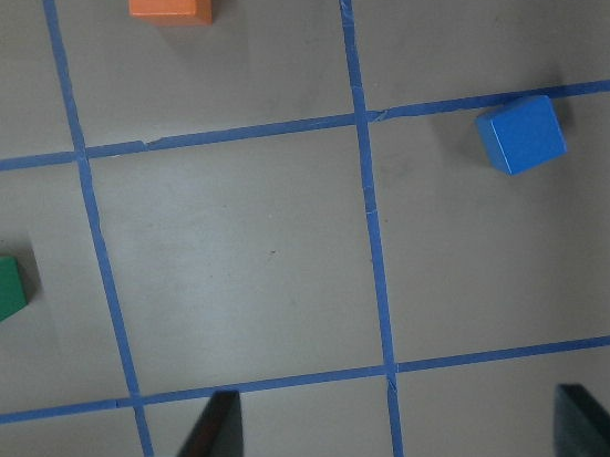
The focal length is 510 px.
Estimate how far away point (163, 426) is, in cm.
49.9
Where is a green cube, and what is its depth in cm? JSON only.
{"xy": [13, 301], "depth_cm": 45.2}
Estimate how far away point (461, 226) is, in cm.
46.7
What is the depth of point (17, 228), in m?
0.457
